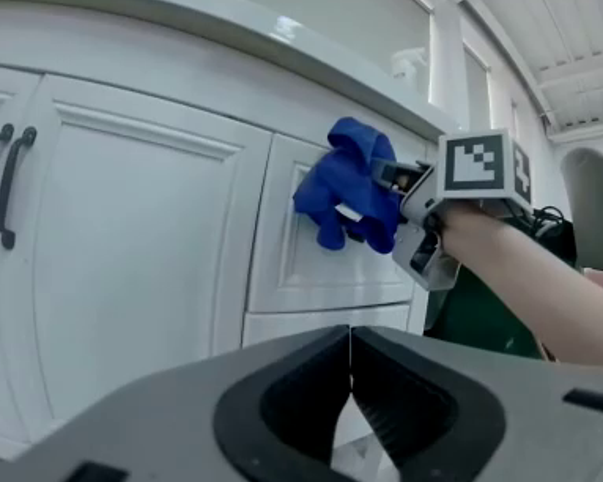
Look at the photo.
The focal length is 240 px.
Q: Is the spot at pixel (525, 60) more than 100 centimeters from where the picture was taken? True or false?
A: True
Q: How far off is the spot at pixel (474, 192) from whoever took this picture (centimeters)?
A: 16.1 centimeters
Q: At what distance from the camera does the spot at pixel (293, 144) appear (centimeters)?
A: 29.1 centimeters
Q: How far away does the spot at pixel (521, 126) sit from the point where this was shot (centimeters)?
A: 185.9 centimeters
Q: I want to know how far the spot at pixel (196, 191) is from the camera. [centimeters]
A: 26.0 centimeters
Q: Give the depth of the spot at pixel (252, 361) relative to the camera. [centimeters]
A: 8.1 centimeters
